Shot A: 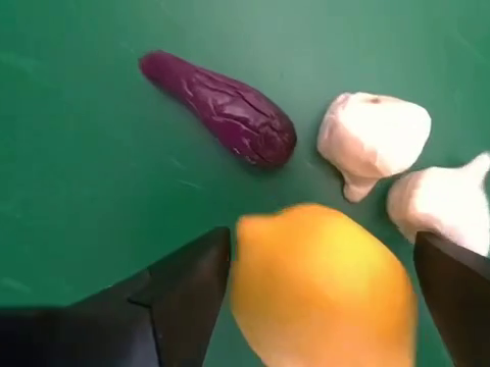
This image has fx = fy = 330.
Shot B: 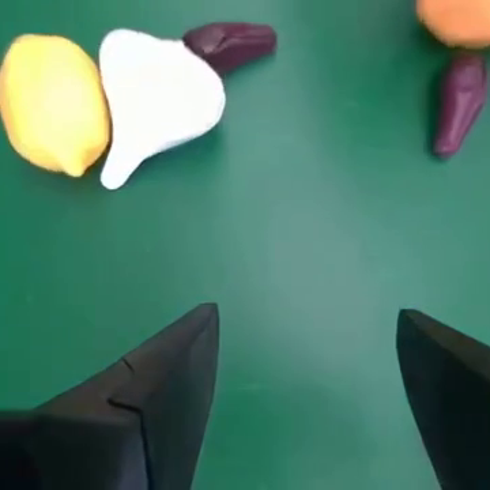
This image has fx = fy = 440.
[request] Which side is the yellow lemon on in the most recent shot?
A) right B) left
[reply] B) left
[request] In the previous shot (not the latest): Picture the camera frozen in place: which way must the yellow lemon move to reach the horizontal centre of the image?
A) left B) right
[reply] A) left
